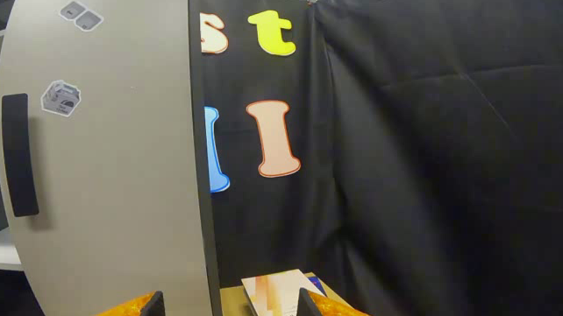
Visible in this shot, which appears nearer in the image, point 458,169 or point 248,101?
point 458,169

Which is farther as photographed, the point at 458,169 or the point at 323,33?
the point at 323,33

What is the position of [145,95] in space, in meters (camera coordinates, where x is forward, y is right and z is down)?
(0.328, -0.175, -0.097)

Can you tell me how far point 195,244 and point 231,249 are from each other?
22.91 inches

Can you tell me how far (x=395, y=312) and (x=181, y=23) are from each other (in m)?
1.163

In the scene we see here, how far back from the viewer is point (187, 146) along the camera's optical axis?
1.197 ft

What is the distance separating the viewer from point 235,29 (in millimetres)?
1000

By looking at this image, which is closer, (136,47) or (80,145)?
(80,145)

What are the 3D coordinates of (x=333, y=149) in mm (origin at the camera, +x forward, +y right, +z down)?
(1157, 220, -43)

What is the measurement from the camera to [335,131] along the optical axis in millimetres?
1144

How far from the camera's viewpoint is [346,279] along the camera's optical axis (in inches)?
42.67

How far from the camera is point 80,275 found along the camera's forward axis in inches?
10.56

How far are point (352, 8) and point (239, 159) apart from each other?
84.9 centimetres

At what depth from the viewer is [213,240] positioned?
0.393 meters

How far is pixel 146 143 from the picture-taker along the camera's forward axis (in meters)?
0.330

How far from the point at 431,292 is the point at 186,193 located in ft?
2.868

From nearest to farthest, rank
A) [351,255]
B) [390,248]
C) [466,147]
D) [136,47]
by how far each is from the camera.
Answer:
[136,47]
[466,147]
[390,248]
[351,255]

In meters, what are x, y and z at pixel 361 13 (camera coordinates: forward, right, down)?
(0.951, 0.347, -0.650)

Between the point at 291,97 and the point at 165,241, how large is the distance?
873 mm

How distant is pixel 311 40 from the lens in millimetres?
1181

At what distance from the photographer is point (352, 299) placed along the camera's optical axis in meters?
1.034

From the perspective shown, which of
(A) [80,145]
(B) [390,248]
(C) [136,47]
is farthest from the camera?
(B) [390,248]

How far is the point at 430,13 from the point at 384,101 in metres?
0.403
